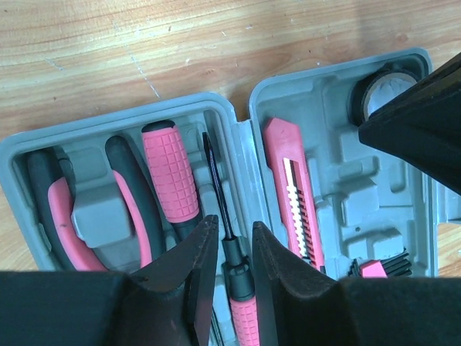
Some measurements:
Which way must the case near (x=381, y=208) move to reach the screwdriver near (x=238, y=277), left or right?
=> left
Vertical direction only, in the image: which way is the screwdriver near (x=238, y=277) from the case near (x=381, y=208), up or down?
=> down
